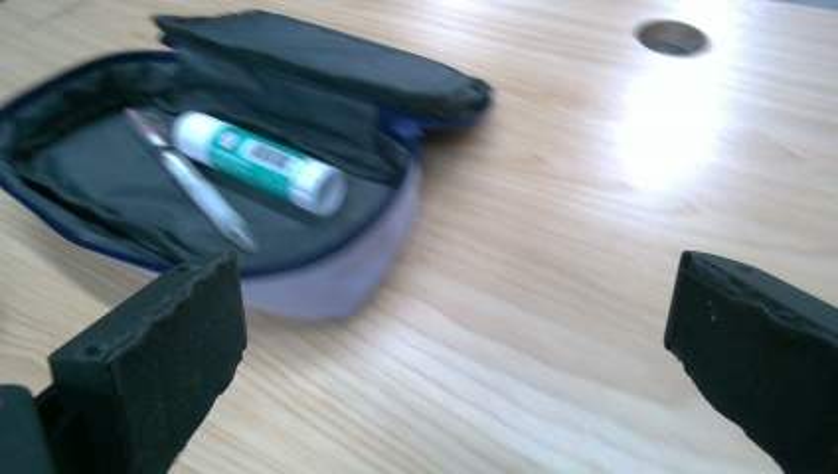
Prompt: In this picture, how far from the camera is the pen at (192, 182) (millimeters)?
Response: 227 mm.

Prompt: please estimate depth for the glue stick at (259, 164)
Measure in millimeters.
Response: 213 mm.

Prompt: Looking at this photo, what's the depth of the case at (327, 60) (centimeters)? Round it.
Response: 24 cm.

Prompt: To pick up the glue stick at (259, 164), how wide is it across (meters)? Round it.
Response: 0.02 m.

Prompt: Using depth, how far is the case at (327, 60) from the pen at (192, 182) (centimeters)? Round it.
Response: 10 cm.

